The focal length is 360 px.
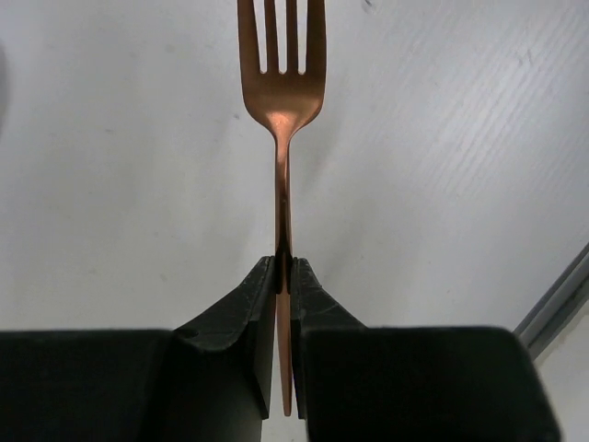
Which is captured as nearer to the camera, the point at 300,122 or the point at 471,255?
the point at 300,122

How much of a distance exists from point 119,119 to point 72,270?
10.3 cm

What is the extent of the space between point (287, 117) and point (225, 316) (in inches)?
2.64

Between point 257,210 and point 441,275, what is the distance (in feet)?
0.392

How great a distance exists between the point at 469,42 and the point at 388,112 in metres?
0.052

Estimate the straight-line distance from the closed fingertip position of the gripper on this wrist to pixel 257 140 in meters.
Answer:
0.084

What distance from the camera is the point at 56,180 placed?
21.3 centimetres

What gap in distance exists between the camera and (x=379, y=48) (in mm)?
185

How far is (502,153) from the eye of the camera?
198 mm

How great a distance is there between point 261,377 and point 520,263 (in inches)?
7.70

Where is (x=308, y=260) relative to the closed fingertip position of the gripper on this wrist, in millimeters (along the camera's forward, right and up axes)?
(71, 13, -5)

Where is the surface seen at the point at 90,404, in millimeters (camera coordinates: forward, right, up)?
(30, -17, -15)

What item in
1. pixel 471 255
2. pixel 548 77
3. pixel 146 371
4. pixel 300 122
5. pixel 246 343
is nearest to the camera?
pixel 146 371

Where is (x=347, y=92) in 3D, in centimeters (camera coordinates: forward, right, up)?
(19.2, 2.7, 7.1)

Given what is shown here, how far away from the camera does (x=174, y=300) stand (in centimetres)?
23.3

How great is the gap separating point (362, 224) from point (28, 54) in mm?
206

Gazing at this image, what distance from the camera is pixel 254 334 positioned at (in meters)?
0.074

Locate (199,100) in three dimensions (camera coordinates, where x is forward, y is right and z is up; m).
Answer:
(0.196, -0.054, 0.068)

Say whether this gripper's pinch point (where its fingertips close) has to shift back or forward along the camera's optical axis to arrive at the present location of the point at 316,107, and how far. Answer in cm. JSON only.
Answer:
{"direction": "back", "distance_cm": 3.2}

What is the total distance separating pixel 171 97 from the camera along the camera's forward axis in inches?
7.72

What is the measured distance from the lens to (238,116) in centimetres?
19.8

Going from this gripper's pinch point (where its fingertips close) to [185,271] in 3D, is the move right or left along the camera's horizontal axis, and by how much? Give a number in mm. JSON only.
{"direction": "left", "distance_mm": 65}

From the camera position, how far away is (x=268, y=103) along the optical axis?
0.385ft

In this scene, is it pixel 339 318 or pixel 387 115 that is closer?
pixel 339 318

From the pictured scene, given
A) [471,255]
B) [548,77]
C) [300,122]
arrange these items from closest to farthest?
[300,122] → [548,77] → [471,255]

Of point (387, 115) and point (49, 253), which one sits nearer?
point (387, 115)

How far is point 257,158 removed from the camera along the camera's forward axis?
0.204m
